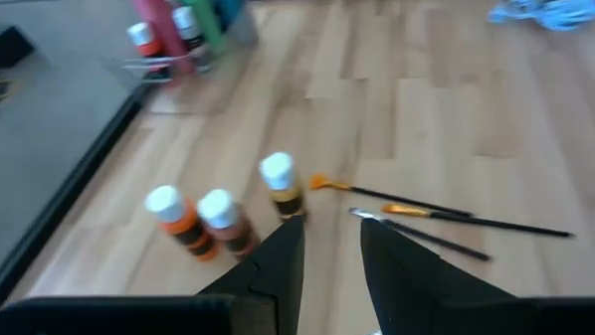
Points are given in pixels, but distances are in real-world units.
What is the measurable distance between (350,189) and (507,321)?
32.9cm

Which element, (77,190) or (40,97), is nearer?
(77,190)

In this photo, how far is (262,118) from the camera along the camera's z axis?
18.47 inches

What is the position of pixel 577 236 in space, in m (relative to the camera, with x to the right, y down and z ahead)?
(0.263, 0.064, 0.293)

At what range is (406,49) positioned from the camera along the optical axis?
51.5cm

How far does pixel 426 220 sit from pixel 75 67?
9.410 ft

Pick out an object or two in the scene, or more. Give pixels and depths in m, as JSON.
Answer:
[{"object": "brushes", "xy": [450, 218], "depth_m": 0.324}]

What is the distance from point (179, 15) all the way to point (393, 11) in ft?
1.22

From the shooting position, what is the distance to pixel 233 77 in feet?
1.79

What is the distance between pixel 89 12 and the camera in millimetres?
2960

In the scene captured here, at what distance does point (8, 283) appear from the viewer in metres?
0.36

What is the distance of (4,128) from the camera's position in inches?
81.90

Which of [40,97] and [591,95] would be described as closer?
[591,95]

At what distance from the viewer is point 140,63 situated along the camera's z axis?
0.51m

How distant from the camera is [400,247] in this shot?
0.08 meters

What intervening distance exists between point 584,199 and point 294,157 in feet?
1.02

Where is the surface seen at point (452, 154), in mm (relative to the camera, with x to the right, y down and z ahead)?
(182, -15, 374)

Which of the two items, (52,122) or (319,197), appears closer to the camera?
(319,197)
